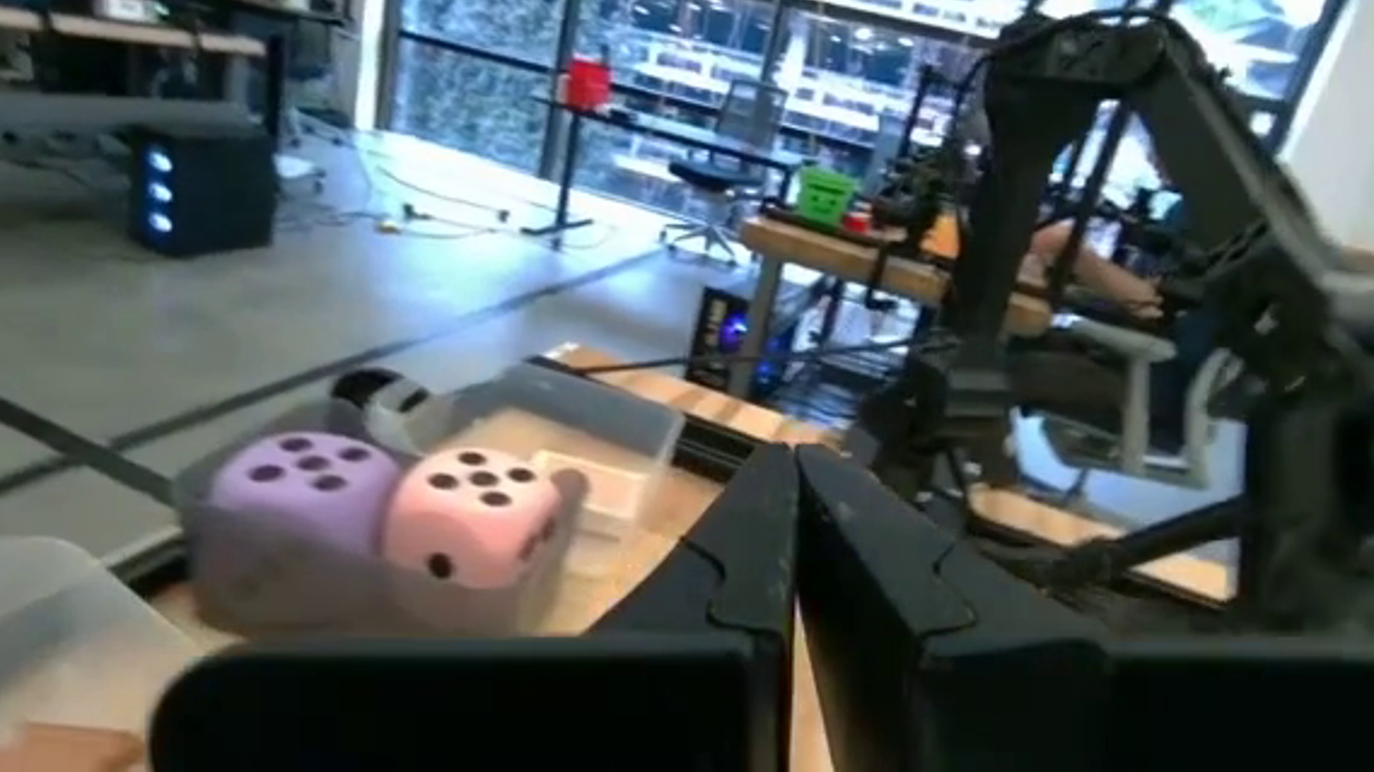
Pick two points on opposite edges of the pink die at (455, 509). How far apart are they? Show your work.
Physical size ≈ 8.5 cm
Endpoints: (400, 482), (536, 550)
Size in the image = √((536 − 400)² + (550 − 482)²) = 152 px
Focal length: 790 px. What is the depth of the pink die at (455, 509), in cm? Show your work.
Distance = focal length × physical size / size in the image = 790 × 8.5 / 152 = 44.2 cm
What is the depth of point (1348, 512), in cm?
36.4
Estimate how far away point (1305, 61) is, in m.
3.481
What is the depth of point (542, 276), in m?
4.006
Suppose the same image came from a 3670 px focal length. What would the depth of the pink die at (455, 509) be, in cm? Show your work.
Distance = focal length × physical size / size in the image = 3670 × 8.5 / 152 = 205.2 cm
